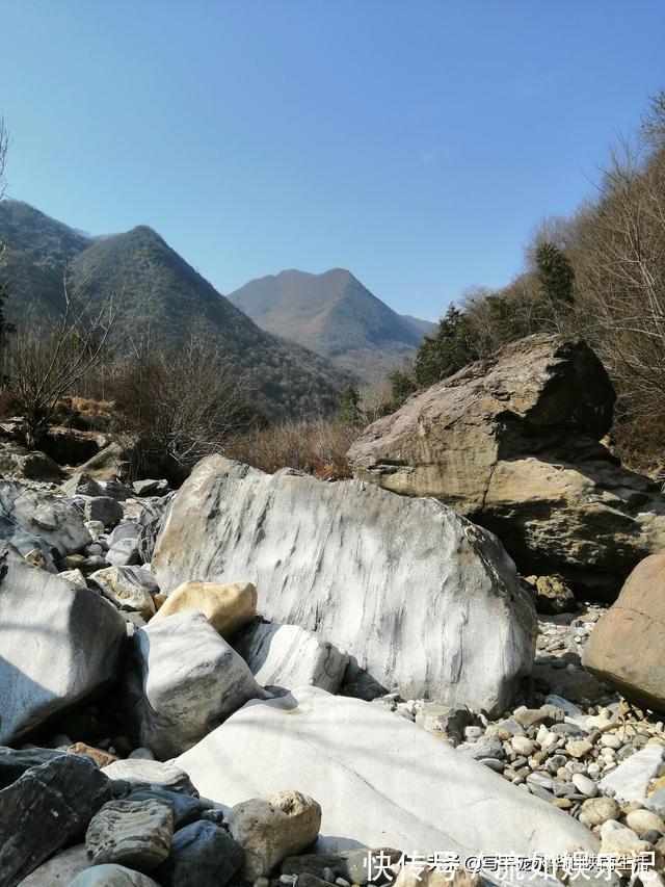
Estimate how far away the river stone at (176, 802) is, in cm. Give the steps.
Opposite edges: (124, 797), (206, 808)
Physical span ≈ 25.2 cm
Span in pixels = √((206 - 124)² + (808 - 797)²) = 83 px
Focal length ≈ 660 px
Distance from the camera = focal length × physical span / span in pixels = 660 × 25.2 / 83 = 200.4 cm
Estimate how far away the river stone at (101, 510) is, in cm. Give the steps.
Opposite edges: (83, 512), (123, 512)
Physical span ≈ 36.5 cm
Span in pixels = 123 - 83 = 40 px
Distance from the camera = focal length × physical span / span in pixels = 660 × 36.5 / 40 = 602.2 cm
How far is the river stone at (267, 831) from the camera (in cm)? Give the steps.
Opposite edges: (232, 837), (320, 806)
Physical span ≈ 27.6 cm
Span in pixels = √((320 - 232)² + (837 - 806)²) = 93 px
Distance from the camera = focal length × physical span / span in pixels = 660 × 27.6 / 93 = 195.9 cm
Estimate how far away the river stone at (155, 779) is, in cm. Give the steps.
Opposite edges: (104, 773), (189, 778)
Physical span ≈ 29.6 cm
Span in pixels = √((189 - 104)² + (778 - 773)²) = 85 px
Distance from the camera = focal length × physical span / span in pixels = 660 × 29.6 / 85 = 229.8 cm
